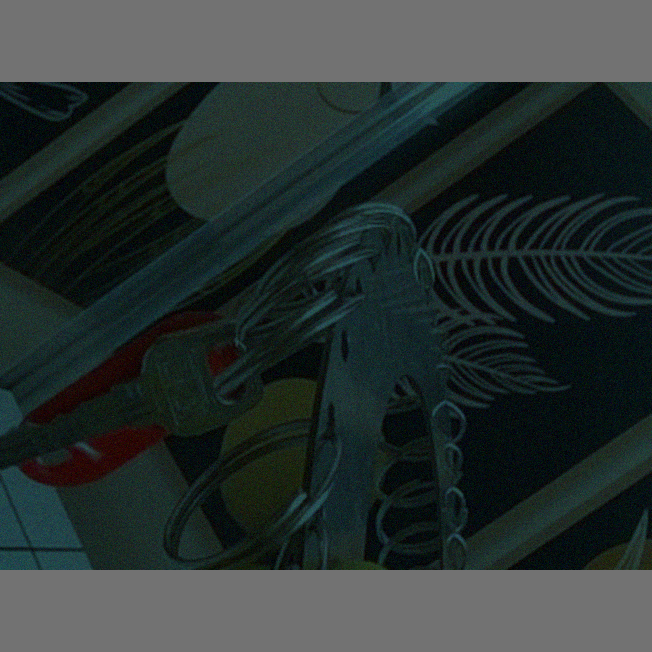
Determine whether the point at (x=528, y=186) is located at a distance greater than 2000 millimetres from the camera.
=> no
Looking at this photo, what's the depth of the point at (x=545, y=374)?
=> 816 millimetres
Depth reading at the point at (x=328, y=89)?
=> 831 millimetres
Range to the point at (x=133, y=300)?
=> 920 millimetres
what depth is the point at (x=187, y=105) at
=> 731 millimetres
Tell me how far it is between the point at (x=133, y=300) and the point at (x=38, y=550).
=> 301 millimetres
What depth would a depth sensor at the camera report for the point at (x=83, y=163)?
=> 715 millimetres
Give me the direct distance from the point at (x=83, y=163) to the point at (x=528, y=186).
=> 455 millimetres
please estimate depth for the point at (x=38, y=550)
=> 735 millimetres
